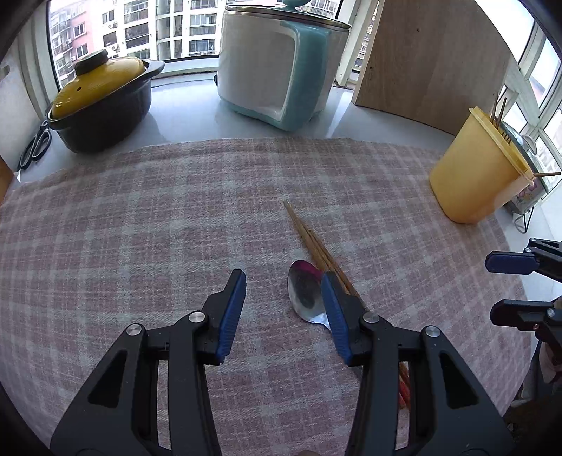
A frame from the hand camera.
The surface at (333,47) is at a depth of 18 cm.
The distance from the surface at (333,47) to the surface at (324,256) is 23 cm.
Relative to the camera, the surface at (213,183) sits at a depth of 20 cm.
Between the surface at (233,163) and the surface at (104,295), the one more in the foreground is the surface at (104,295).
Measured from the camera, the surface at (396,141) is 31 cm away.
The direct distance between the surface at (233,163) and the surface at (213,183) works out to 3 cm.
Looking through the camera, the surface at (324,256) is about 17 cm away.
